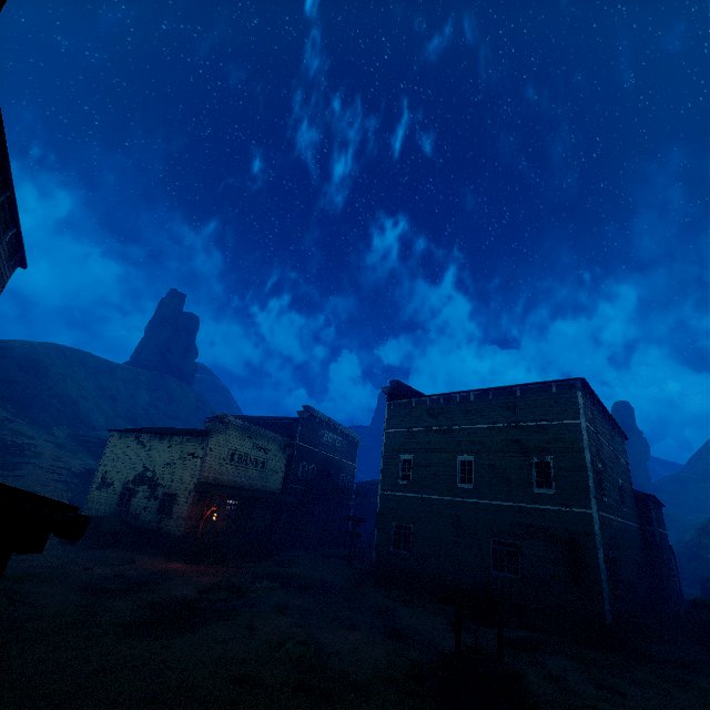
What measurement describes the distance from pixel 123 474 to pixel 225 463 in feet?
24.8

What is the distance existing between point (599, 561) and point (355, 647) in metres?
10.8

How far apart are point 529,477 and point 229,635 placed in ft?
47.5

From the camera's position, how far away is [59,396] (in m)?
55.2

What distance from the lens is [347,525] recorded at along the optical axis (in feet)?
126

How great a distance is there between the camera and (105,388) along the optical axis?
71562 millimetres

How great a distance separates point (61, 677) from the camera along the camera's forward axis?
7.35m

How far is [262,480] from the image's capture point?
29.5m

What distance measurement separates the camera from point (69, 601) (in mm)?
11547

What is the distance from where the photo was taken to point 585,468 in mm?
16281

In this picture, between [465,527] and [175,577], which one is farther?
[465,527]

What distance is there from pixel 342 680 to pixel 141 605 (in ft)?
24.8

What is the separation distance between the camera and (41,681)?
7.11 meters

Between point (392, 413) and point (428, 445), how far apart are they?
3.78 metres

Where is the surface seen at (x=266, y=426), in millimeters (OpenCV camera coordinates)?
(-9153, 7426, 36844)

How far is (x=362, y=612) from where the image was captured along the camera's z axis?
48.3ft

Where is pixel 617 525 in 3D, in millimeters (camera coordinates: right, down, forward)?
(13696, 8889, 18531)

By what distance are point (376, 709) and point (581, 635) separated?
1173cm

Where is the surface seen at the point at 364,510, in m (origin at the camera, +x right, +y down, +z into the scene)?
(1.28, 21.24, 48.38)

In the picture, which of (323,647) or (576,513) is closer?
(323,647)

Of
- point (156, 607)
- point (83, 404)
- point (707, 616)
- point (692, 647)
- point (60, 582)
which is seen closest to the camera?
point (156, 607)

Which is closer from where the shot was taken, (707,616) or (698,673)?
(698,673)

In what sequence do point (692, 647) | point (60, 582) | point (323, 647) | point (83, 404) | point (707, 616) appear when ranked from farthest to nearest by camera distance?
point (83, 404) → point (707, 616) → point (692, 647) → point (60, 582) → point (323, 647)
